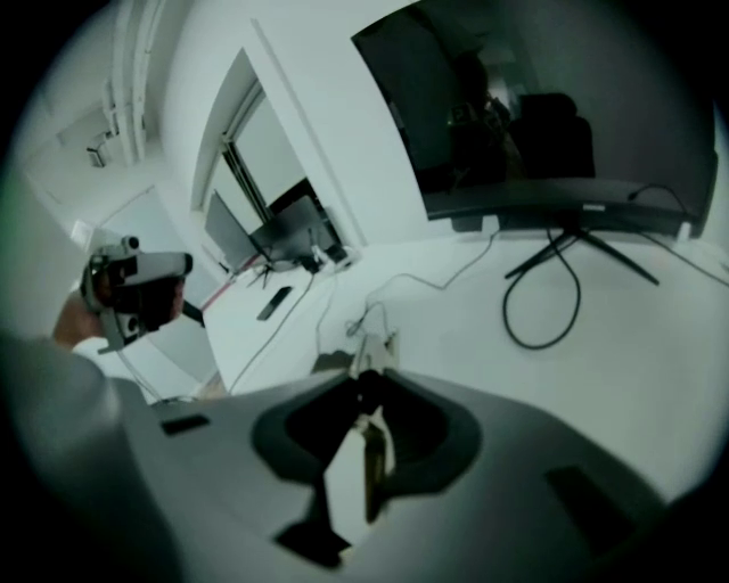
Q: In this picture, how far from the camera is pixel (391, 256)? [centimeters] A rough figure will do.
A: 49
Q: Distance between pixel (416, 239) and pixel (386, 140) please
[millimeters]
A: 327
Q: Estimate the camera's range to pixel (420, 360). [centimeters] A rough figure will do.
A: 22
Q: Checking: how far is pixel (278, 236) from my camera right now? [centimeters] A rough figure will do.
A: 80
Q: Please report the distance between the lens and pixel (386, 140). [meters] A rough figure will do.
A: 0.40
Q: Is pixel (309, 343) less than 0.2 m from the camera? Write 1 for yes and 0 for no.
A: 0
